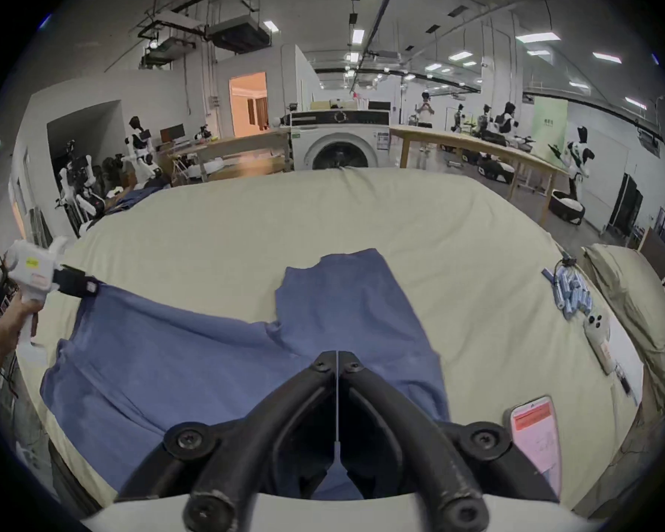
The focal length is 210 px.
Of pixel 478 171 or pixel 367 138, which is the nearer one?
pixel 367 138

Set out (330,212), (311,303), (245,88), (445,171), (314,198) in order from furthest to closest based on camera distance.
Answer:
1. (245,88)
2. (445,171)
3. (314,198)
4. (330,212)
5. (311,303)

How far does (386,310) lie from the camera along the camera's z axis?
252mm

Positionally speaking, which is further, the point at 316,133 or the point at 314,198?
the point at 316,133

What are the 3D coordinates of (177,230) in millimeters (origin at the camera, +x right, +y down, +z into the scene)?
(-425, -93, 477)

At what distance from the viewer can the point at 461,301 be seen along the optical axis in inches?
10.71

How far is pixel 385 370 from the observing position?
19.8cm

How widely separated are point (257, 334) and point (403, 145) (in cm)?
133.9

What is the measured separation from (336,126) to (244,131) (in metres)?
6.38

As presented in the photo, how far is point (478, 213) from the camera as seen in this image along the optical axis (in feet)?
1.63

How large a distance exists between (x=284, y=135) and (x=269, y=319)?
1.30 meters

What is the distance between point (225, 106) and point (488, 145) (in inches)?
257.24

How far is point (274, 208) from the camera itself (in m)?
0.53

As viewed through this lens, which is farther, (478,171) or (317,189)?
(478,171)

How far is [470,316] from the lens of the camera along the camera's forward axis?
0.826ft

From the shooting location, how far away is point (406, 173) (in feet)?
2.52

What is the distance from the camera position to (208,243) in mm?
413

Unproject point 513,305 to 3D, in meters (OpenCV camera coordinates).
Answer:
(0.291, 0.065, 0.255)

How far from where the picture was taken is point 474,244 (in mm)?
381

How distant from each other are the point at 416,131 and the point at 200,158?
156.3 cm

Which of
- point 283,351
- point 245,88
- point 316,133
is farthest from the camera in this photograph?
point 245,88

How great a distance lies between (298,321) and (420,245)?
268 millimetres

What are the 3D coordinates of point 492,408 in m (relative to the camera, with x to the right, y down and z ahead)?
(0.174, 0.158, 0.153)
